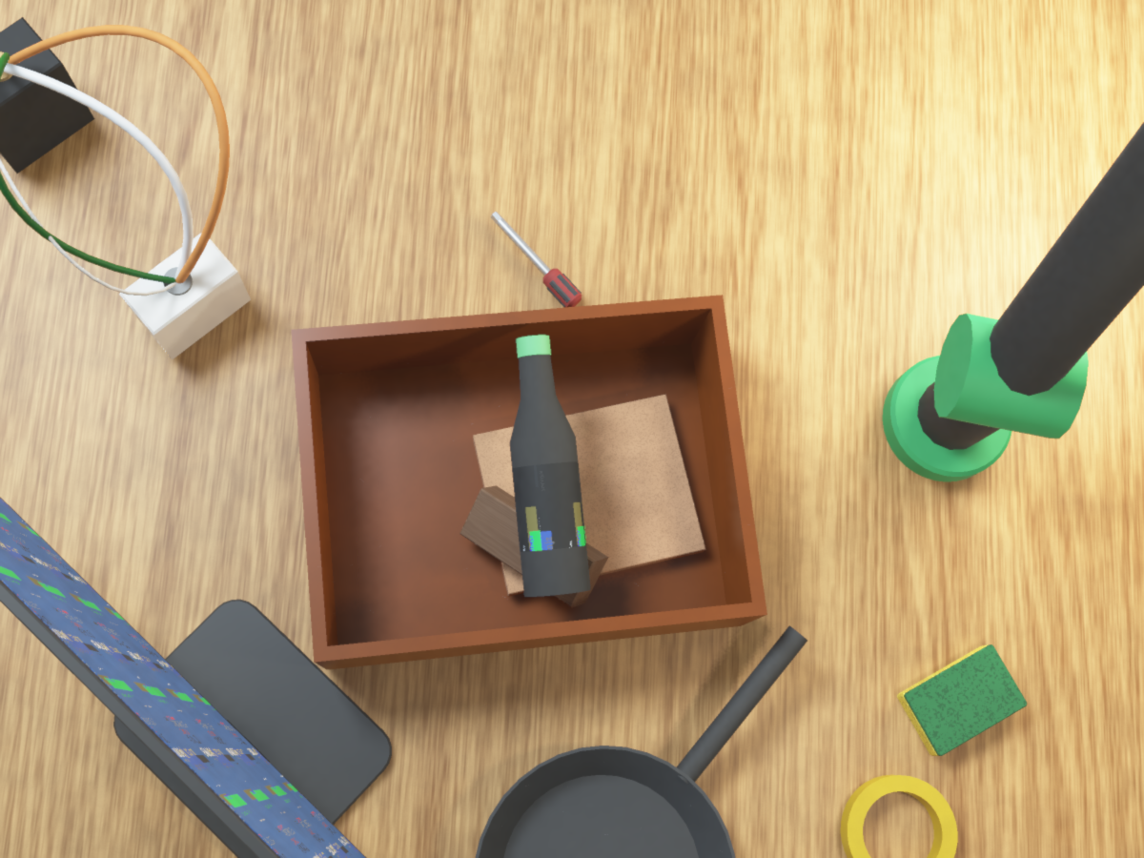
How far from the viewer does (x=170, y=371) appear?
1.362 metres

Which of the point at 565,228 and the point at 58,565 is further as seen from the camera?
the point at 565,228

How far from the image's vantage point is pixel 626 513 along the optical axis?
52.78 inches

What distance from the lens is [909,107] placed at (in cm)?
149.0

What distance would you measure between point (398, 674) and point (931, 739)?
0.510m

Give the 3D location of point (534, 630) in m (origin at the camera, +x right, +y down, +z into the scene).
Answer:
(-0.033, 0.177, 1.213)

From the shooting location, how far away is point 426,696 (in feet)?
4.300

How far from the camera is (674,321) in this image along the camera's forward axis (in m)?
1.324

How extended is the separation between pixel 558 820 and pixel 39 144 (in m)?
0.834

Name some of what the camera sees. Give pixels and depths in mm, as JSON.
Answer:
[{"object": "bottle", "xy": [546, 481], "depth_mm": 1217}, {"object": "screwdriver", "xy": [551, 276], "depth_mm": 1392}]

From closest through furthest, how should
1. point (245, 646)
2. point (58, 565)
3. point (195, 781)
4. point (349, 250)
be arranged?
point (195, 781)
point (58, 565)
point (245, 646)
point (349, 250)

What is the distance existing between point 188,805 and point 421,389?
0.446 meters

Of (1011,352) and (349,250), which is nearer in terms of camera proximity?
(1011,352)

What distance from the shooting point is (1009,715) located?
1.322 meters

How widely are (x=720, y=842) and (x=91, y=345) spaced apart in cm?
76.8

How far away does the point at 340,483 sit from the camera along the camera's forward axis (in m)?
1.347

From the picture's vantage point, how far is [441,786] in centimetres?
129.3

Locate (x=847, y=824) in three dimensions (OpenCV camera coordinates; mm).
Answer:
(257, 369, 1291)
